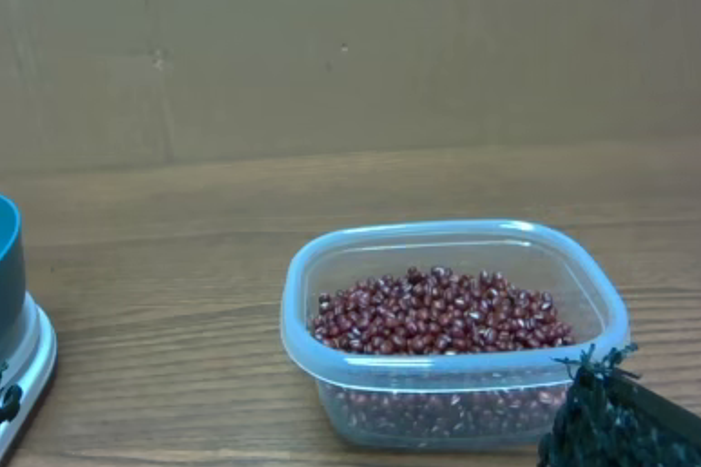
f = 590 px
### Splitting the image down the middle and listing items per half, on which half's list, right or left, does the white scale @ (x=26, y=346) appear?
left

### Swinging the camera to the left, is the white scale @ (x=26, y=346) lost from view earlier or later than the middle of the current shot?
later

